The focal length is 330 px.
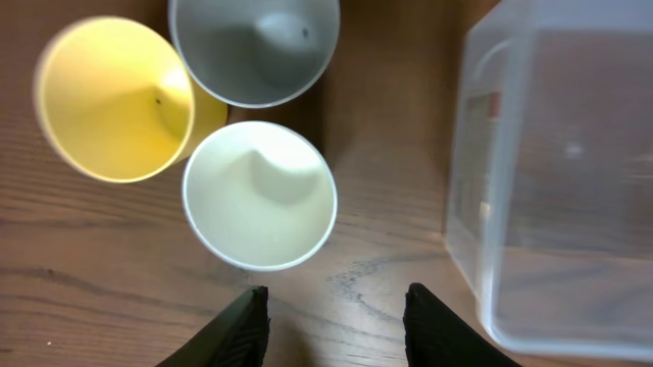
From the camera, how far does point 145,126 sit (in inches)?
8.67

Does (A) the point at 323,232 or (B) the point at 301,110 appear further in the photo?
(B) the point at 301,110

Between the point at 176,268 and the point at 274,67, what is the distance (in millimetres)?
175

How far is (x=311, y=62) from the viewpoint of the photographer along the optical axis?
230 millimetres

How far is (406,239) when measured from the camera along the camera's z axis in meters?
0.255

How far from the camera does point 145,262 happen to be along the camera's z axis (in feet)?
0.868

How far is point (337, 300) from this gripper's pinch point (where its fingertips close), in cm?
18.2

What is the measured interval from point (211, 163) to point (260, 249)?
5.6 cm

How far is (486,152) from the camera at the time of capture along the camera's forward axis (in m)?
0.240

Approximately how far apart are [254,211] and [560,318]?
10.19 inches

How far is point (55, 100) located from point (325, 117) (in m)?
0.153

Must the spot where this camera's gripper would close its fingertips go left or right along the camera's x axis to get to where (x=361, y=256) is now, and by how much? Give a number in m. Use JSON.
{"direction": "right", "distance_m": 0.026}

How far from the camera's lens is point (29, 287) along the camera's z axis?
27.2 centimetres

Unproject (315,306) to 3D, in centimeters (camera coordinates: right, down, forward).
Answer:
(-1.1, 9.9, 26.9)

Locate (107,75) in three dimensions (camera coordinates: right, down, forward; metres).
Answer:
(-0.126, -0.061, 0.186)

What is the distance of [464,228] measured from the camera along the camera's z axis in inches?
9.93

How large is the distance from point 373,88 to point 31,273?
0.312 meters

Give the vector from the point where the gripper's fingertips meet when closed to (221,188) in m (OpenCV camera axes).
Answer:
(-0.066, -0.031, 0.110)

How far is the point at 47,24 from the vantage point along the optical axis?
0.229 meters

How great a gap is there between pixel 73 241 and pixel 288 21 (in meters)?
0.238

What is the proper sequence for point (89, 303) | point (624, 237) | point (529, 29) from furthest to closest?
point (89, 303) → point (624, 237) → point (529, 29)

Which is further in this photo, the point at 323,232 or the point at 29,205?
the point at 29,205

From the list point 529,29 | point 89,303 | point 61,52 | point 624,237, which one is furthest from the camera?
point 89,303

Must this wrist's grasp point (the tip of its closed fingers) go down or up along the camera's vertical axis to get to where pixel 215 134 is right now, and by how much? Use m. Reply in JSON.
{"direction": "up", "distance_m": 0.058}

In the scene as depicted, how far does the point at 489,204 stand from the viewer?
0.247m

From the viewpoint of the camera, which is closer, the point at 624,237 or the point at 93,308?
the point at 624,237

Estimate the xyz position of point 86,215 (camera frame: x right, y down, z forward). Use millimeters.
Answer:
(-191, 25, 257)
